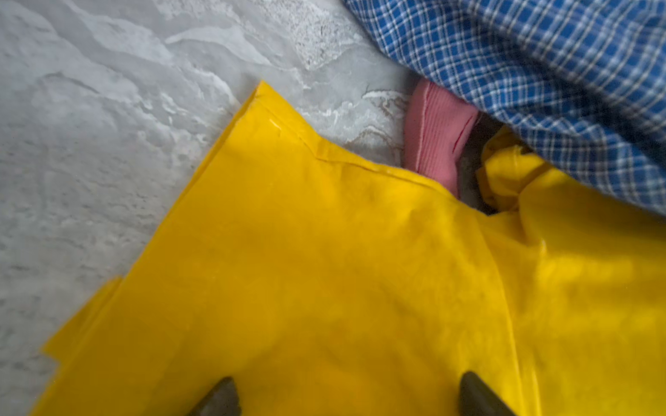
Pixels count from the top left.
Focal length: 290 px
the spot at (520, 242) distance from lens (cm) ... 10.4
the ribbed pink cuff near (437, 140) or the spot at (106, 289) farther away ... ribbed pink cuff near (437, 140)
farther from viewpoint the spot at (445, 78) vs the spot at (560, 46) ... spot at (445, 78)
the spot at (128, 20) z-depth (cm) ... 10.9
